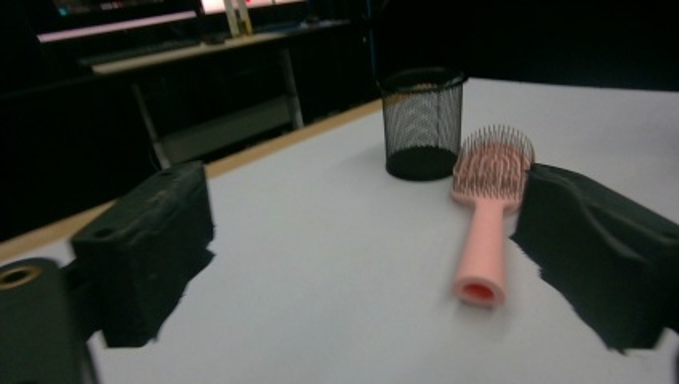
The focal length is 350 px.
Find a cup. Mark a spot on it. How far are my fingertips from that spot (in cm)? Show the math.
Where the fingertips would meet: pixel (370, 198), depth ≈ 11.2 cm
Cup: pixel (420, 92), depth ≈ 32.0 cm
Ahead = object depth - fingertip depth = 32.0 - 11.2 = 20.8 cm
Right of the fingertips ≈ 6.5 cm
Down from the fingertips ≈ -9.5 cm
Straight-line distance = √(ahead² + right² + down²) = √(20.8² + 6.5² + (-9.5)²) = 23.8 cm
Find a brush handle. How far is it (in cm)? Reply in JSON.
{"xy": [479, 276], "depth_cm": 20.6}
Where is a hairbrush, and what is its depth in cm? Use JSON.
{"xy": [495, 159], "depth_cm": 34.2}
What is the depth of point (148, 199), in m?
0.08
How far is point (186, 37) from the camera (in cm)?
148.6
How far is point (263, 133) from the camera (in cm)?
199.5
